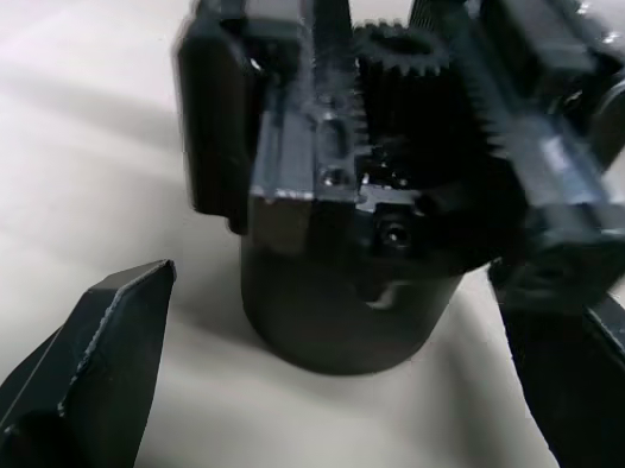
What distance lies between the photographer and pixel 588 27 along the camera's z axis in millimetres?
66

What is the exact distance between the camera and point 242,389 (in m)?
0.094

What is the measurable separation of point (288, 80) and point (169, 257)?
0.069 metres

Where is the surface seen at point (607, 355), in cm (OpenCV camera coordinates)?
(4.1, 1.7, 6.6)

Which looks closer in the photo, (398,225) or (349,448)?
(398,225)

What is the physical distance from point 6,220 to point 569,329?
130 millimetres

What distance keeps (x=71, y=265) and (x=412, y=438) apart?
0.087 metres

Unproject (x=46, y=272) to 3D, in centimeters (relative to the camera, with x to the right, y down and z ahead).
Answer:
(-6.3, 0.9, 10.9)

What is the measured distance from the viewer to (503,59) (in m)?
0.066

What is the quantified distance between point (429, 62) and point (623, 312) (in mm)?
47

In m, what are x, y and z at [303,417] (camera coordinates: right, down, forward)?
(-0.002, 0.037, 0.092)

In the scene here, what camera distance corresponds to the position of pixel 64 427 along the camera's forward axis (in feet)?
0.184

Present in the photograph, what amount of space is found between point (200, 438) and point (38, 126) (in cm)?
11.6

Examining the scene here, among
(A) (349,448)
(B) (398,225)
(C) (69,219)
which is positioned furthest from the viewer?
(C) (69,219)

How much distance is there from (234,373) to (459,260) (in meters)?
0.055

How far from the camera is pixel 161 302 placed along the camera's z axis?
87 millimetres

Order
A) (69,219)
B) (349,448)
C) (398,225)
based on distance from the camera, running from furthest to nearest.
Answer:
1. (69,219)
2. (349,448)
3. (398,225)

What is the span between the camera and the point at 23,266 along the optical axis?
109 millimetres

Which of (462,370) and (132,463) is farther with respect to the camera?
(462,370)

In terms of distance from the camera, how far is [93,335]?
0.210 ft

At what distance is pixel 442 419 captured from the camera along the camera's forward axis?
94mm

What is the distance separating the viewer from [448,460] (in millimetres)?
89

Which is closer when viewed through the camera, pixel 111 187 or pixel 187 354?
pixel 187 354
